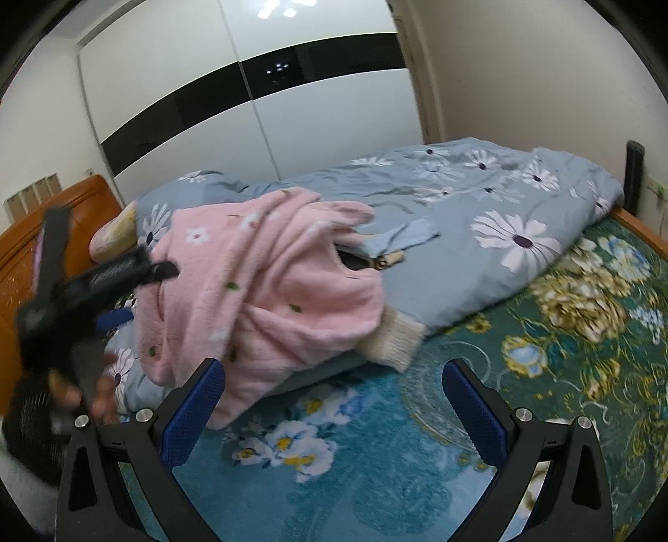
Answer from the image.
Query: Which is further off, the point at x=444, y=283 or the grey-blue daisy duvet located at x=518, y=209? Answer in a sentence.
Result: The grey-blue daisy duvet located at x=518, y=209 is further away.
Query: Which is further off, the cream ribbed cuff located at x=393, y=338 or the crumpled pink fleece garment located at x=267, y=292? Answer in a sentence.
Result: The cream ribbed cuff is further away.
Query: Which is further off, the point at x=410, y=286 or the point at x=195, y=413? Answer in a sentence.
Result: The point at x=410, y=286 is further away.
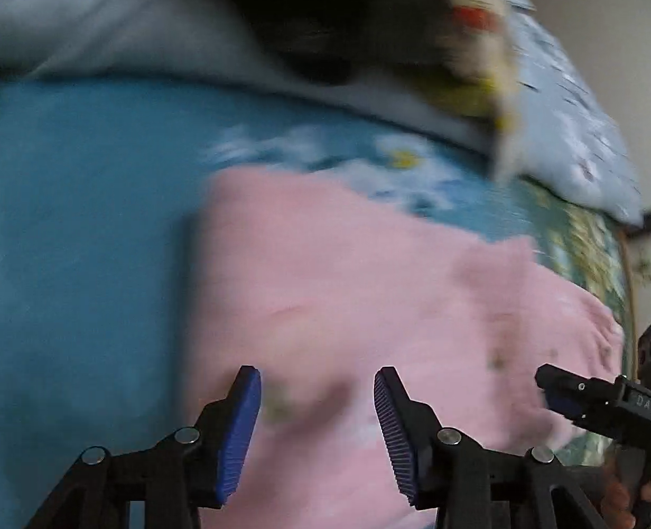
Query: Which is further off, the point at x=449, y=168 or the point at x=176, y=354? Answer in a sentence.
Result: The point at x=449, y=168 is further away.
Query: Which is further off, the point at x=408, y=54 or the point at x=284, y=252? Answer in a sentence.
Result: The point at x=408, y=54 is further away.
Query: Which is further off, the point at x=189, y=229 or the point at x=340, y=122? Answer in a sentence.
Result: The point at x=340, y=122 is further away.
